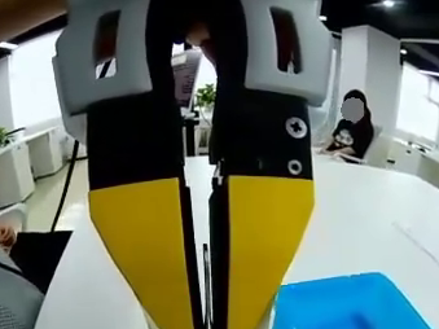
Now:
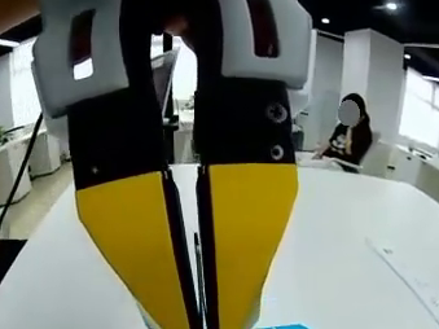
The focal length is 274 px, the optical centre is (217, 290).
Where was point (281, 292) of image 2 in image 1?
[340, 260]
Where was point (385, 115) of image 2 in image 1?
[384, 110]
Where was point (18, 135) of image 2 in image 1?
[19, 137]
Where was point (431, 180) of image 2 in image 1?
[434, 172]
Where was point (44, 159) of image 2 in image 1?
[46, 161]
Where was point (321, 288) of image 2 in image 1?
[369, 257]
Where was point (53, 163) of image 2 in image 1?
[55, 164]
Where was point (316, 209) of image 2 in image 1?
[345, 196]
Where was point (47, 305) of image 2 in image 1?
hidden
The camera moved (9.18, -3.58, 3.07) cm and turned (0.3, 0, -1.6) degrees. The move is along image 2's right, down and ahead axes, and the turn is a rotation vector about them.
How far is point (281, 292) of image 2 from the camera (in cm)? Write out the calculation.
In image 1: (340, 260)
Lens distortion: too large to triangulate
Estimated depth ≈ 30.6 cm
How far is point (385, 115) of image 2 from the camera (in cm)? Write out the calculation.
In image 1: (384, 110)
Lens distortion: too large to triangulate
Estimated depth ≈ 299.4 cm
